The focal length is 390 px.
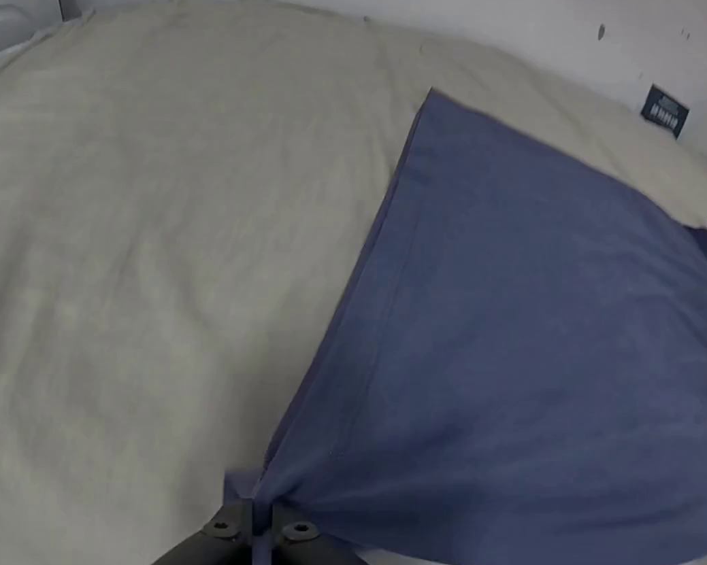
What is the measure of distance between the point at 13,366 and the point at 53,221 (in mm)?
110

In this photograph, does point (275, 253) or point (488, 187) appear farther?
point (488, 187)

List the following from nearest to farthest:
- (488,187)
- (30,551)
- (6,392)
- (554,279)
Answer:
(30,551), (6,392), (554,279), (488,187)

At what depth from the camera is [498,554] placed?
138 mm

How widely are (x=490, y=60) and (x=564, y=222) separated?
1.964ft

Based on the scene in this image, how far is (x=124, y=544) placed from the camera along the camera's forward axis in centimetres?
10.2

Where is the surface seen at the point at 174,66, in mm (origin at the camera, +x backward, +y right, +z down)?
(-398, -202, -274)

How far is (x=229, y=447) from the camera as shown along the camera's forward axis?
138 millimetres

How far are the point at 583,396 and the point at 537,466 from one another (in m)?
0.060

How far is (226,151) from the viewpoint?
0.903 ft

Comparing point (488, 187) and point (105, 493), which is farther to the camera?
point (488, 187)

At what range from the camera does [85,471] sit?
0.115m

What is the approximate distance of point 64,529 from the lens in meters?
0.097

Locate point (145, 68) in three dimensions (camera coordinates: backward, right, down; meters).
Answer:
(-0.389, -0.237, -0.277)

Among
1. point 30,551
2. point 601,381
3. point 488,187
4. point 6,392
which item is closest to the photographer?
point 30,551

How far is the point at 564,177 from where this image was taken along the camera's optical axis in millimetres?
361

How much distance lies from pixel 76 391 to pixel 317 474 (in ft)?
0.372

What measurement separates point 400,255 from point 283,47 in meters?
0.427

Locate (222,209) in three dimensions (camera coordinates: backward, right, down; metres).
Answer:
(-0.230, -0.079, -0.047)

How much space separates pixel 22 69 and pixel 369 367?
0.695 m

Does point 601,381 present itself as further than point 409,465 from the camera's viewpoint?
Yes

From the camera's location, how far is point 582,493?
162 mm

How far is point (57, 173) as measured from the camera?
233 mm
